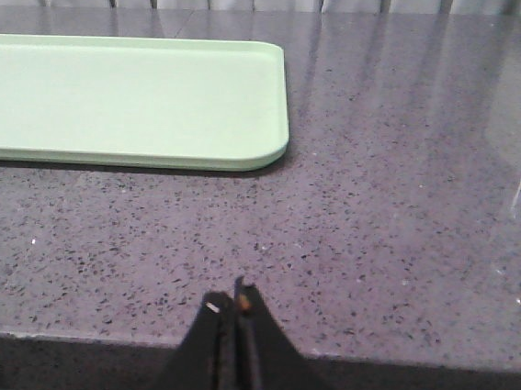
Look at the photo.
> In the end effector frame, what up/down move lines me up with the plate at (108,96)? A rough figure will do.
2 centimetres up.
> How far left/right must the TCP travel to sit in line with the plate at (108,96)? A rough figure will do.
10 centimetres to the left.
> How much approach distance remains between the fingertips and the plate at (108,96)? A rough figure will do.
29 centimetres.
